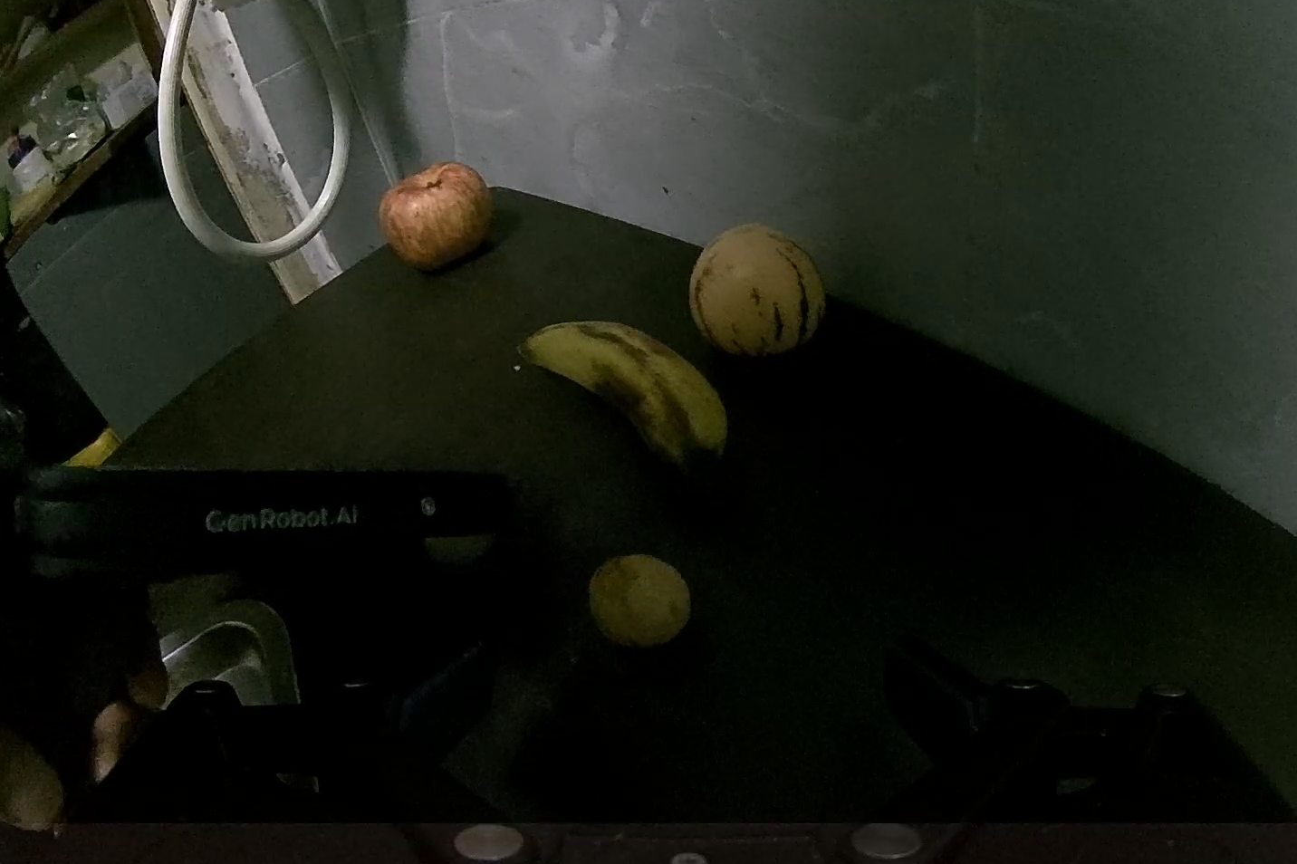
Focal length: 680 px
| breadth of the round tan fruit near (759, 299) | 51 mm. |
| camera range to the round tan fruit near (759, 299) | 241 mm. |
